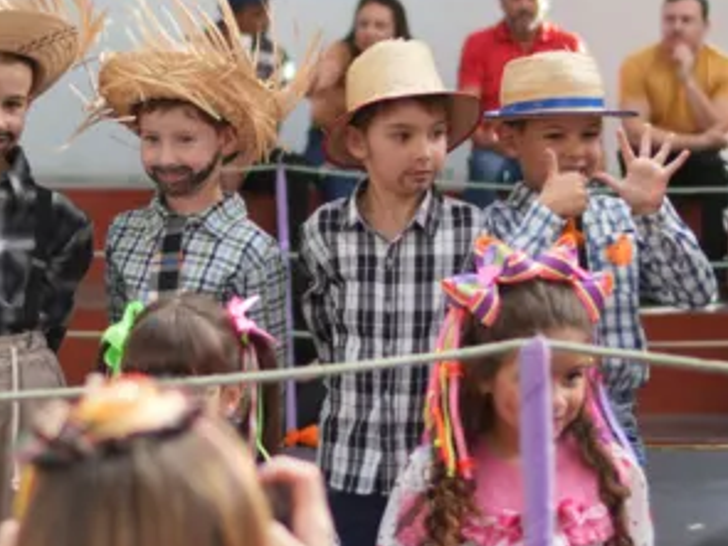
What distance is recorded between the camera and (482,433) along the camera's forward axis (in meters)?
3.88

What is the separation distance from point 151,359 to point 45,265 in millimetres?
508

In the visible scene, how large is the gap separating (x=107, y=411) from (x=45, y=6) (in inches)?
106

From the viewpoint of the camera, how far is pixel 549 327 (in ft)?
12.8

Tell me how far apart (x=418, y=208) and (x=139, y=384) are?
8.71 feet

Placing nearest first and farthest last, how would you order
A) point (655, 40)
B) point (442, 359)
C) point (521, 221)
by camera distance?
1. point (442, 359)
2. point (521, 221)
3. point (655, 40)

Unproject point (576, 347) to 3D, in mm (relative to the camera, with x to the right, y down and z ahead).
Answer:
(283, 99, 3289)

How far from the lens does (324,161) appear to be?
822 centimetres

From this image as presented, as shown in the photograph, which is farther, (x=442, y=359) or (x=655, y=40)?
(x=655, y=40)

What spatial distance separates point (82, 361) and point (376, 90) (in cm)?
425

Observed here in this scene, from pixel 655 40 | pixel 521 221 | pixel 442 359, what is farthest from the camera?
pixel 655 40

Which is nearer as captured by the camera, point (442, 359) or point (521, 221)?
point (442, 359)

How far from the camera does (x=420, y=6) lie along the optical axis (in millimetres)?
9710

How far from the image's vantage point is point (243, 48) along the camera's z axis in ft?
15.5

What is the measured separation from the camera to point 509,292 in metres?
3.92

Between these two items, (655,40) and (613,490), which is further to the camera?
(655,40)

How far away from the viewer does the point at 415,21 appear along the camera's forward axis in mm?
9686

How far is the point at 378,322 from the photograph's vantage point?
4.53 meters

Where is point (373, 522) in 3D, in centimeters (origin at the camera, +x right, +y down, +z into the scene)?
(2, 44, 433)

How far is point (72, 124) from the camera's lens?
940 centimetres

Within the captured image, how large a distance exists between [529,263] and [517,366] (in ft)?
0.92

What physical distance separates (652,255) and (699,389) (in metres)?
4.40

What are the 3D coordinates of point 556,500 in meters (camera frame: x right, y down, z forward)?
(0.30, 0.35, 3.78)
